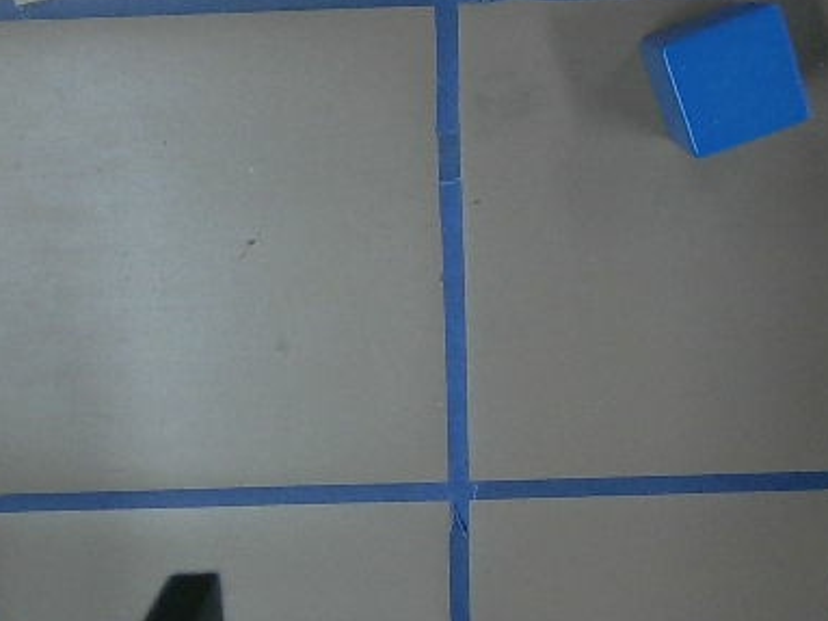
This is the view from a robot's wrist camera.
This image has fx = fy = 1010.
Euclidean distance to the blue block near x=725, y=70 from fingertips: 28 cm
